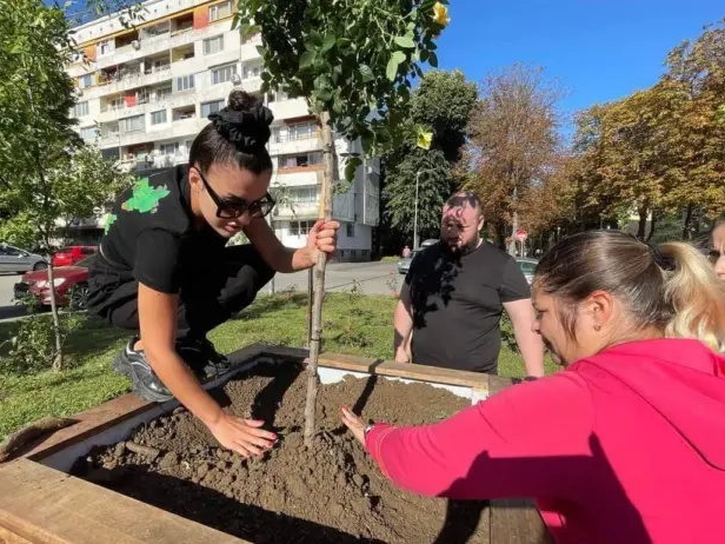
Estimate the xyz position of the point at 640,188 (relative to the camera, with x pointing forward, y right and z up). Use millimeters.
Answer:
(17026, 10602, 3176)

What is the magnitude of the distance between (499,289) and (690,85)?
1792 centimetres

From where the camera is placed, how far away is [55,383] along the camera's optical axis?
445cm

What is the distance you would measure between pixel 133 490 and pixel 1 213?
4.27m

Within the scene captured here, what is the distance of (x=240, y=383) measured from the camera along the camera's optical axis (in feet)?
7.80

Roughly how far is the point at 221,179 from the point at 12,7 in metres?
3.89

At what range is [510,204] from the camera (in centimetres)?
2177

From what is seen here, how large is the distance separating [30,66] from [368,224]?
3399 centimetres

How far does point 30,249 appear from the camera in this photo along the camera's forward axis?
4.42 metres

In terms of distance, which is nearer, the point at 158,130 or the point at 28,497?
the point at 28,497

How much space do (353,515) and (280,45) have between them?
1866 millimetres

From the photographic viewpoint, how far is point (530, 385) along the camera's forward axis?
95 cm

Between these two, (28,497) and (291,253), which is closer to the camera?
(28,497)

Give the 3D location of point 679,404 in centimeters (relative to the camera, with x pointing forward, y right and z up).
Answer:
(85, 60, -25)

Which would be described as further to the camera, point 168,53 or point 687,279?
point 168,53

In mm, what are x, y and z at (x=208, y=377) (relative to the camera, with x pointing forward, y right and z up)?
(2295, -830, -567)

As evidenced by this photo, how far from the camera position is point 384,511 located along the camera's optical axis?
1562 mm

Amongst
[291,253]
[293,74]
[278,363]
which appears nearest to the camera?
[293,74]

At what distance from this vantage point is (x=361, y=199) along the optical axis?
35999mm

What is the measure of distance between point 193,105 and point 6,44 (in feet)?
106

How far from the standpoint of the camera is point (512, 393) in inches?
38.4

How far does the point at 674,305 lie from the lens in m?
1.15

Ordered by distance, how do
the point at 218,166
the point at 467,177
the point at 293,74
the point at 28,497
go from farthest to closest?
1. the point at 467,177
2. the point at 293,74
3. the point at 218,166
4. the point at 28,497
